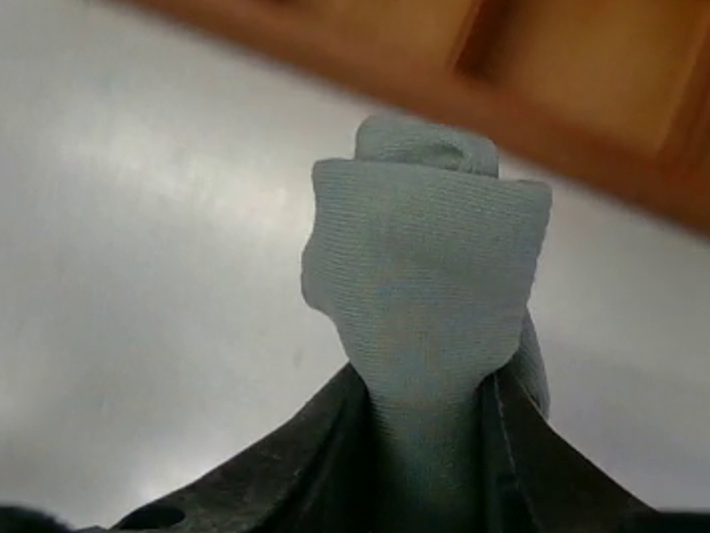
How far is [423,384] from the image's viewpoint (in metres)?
0.122

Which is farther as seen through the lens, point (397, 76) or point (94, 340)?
point (94, 340)

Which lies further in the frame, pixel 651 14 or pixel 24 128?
pixel 24 128

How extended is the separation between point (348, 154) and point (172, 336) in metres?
0.094

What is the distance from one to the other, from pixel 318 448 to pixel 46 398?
9.16 inches

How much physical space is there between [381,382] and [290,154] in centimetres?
19.2

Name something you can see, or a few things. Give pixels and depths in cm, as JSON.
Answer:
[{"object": "socks", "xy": [425, 274], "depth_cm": 11.7}]

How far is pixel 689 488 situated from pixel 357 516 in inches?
8.14

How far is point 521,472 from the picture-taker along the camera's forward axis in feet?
0.292

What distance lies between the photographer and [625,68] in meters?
0.289

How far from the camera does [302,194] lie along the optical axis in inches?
11.89

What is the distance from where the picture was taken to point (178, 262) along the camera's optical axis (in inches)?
11.97

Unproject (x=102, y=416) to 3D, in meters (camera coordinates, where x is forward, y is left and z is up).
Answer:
(0.302, 0.092, -0.056)

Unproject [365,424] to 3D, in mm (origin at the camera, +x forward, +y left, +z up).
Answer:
(128, -2, -26)

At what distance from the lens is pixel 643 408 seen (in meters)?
0.283

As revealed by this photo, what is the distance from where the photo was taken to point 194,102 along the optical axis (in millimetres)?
309

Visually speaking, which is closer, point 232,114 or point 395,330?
point 395,330

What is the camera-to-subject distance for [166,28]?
1.024ft
